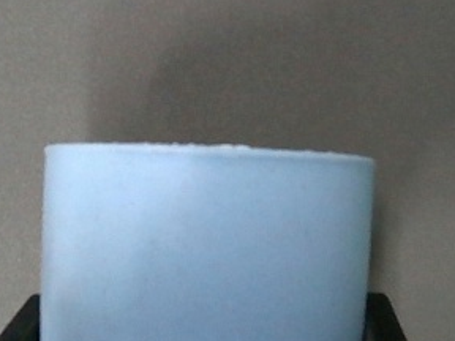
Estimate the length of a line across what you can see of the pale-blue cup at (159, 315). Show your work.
Physical size ≈ 6.3 cm
Edge pixels: (41, 314), (362, 319)
Size in pixels = √((362 - 41)² + (319 - 314)²) = 321 px
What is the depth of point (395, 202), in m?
0.197
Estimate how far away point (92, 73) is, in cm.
19.0
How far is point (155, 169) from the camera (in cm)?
10.2
